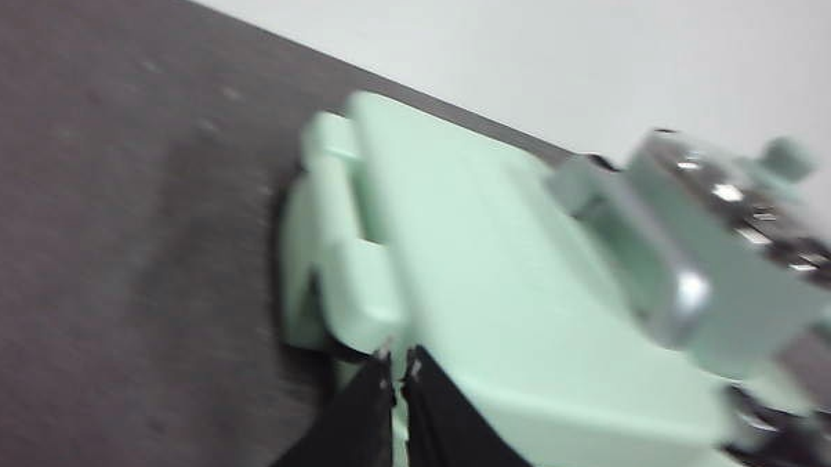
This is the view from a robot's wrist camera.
### What's the approach-axis offset to the cooker at x=500, y=314 from the fingertips (cm)? Number only.
12.7

### Q: lateral offset of the cooker at x=500, y=314 from the end effector's fingertips. I need it in cm. Number only. Use signs: + is right.
4.1

